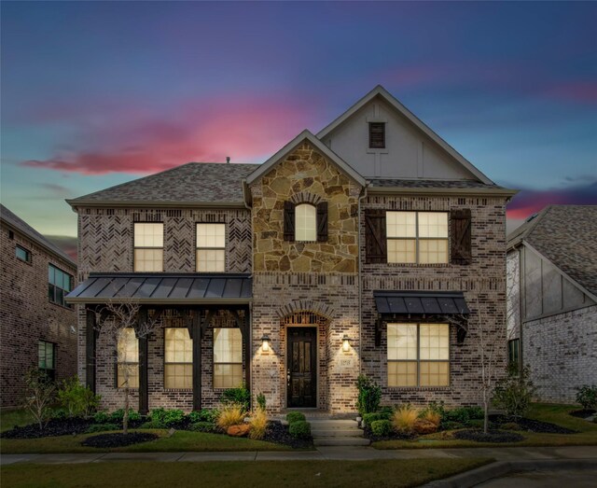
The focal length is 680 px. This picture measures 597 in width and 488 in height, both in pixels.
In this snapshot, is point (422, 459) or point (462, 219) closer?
point (422, 459)

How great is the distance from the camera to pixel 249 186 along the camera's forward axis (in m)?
21.2

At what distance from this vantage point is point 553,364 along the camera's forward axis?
26859mm

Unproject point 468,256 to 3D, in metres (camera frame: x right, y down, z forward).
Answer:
(5.53, 0.39, 22.05)

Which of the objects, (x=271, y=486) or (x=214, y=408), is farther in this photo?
(x=214, y=408)

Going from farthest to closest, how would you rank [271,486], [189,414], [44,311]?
[44,311]
[189,414]
[271,486]

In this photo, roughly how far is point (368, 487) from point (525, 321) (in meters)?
20.2

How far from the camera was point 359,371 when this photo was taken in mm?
20672

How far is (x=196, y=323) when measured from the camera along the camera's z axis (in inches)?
832

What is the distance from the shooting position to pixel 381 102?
937 inches

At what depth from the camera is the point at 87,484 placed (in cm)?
1193

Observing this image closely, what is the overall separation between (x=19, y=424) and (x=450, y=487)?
48.2ft

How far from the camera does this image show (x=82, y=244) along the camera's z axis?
22.6 meters

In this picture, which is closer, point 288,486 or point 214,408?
point 288,486

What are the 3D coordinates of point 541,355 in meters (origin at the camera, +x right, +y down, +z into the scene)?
(10.06, 4.63, 28.08)

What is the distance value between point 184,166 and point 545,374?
54.6 feet

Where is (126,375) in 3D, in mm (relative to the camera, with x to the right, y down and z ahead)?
(-4472, 3418, 17625)

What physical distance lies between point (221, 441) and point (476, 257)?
10395 mm

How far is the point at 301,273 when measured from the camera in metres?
21.0

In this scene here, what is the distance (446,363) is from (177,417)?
8.56 meters

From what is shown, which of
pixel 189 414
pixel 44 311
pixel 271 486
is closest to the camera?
pixel 271 486

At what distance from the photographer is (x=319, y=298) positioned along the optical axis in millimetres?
20969

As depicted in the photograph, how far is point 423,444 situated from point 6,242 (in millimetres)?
18003
